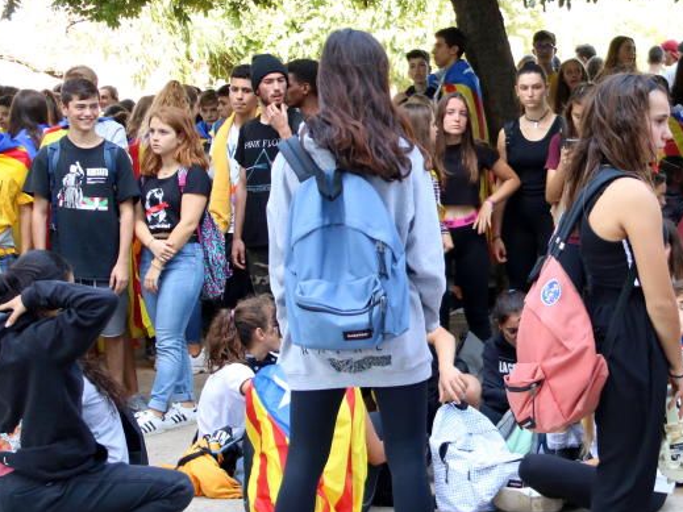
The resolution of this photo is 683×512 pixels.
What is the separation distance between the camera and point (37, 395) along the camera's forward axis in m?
4.66

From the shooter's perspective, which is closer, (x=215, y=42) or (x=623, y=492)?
(x=623, y=492)

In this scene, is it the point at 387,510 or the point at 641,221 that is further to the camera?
the point at 387,510

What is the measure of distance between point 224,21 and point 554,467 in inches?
895

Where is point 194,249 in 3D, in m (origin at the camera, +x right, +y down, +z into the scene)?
(-0.84, -0.04, 8.03)

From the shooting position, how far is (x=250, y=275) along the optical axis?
27.9 feet

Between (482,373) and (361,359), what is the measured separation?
2571 mm

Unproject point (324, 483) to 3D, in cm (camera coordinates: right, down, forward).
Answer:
(-7, 93, 566)

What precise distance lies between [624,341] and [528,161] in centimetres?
452

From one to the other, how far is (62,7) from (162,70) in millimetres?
17718

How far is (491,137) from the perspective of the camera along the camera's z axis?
10711 millimetres

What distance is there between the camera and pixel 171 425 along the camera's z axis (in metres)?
7.88

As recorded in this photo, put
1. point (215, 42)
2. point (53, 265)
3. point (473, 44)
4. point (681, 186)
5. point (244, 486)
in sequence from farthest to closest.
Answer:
point (215, 42) → point (473, 44) → point (681, 186) → point (244, 486) → point (53, 265)

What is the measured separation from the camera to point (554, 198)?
595cm

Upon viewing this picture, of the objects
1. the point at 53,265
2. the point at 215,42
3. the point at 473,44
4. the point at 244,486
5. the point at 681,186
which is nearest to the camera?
the point at 53,265

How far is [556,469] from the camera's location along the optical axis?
217 inches

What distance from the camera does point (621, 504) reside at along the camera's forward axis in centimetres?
403

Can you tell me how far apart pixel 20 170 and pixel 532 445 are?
363 centimetres

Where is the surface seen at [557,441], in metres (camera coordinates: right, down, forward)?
(0.95, 0.81, 6.03)

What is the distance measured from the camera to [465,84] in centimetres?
961

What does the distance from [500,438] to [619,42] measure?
17.9ft

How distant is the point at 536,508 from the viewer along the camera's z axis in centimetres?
587
